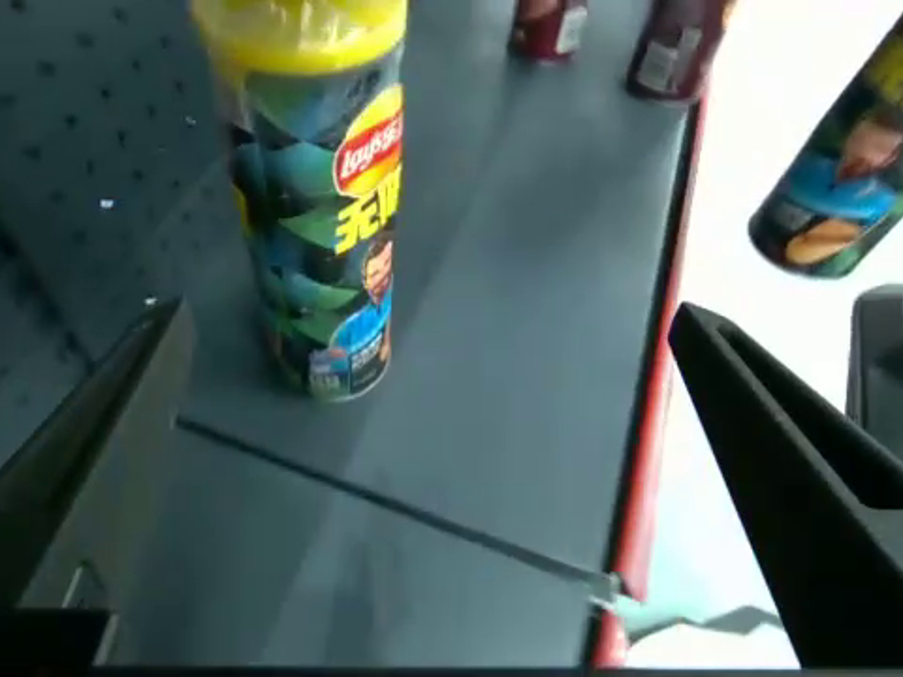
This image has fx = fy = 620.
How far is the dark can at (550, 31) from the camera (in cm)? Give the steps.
True size ≈ 6.2 cm
Endpoints: (512, 31), (582, 31)
Size in the image = 582 - 512 = 70 px
Depth = focal length · true size / size in the image = 620 · 6.2 / 70 = 54.9 cm
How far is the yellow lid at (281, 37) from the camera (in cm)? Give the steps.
True size ≈ 6.0 cm
Endpoints: (205, 37), (401, 37)
Size in the image = 401 - 205 = 196 px
Depth = focal length · true size / size in the image = 620 · 6.0 / 196 = 19.0 cm
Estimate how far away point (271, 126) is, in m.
0.206
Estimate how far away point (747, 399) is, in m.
0.100
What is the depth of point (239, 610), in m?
0.284
